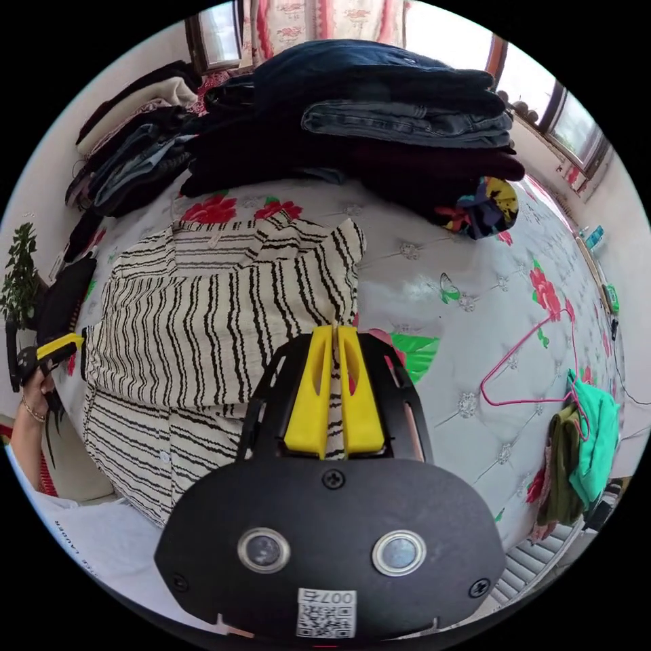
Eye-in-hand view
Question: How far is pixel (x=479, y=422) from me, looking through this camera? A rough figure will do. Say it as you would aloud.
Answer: Eighteen centimetres

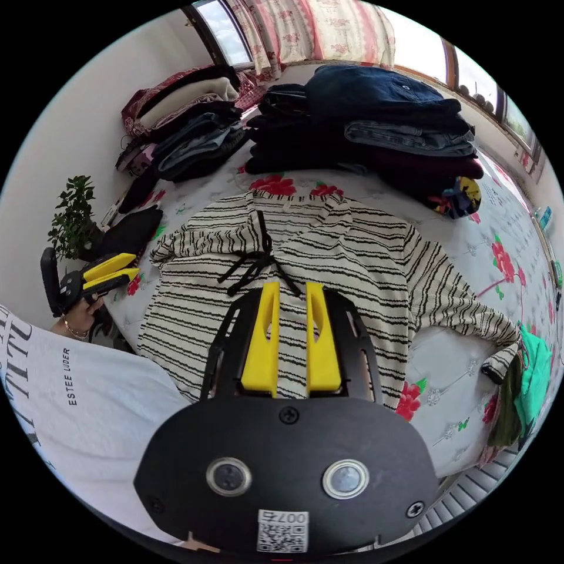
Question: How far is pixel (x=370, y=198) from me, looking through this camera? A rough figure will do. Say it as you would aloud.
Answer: Thirty-four centimetres

